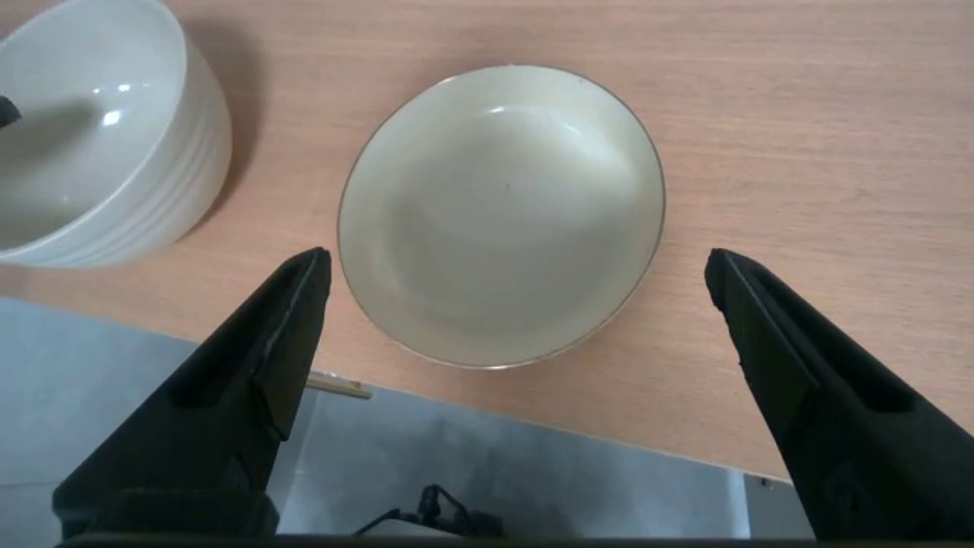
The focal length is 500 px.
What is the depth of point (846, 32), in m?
0.231
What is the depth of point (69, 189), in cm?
27.8
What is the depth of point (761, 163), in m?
0.214
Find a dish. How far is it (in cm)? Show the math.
Location: (502, 213)
Edges: (338, 217), (664, 217)
Size in the image = 664 - 338 = 326 px
Physical size ≈ 14.7 cm
Distance = focal length * physical size / size in the image = 500 * 14.7 / 326 = 22.5 cm
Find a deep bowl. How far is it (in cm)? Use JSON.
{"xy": [92, 137], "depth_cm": 28.6}
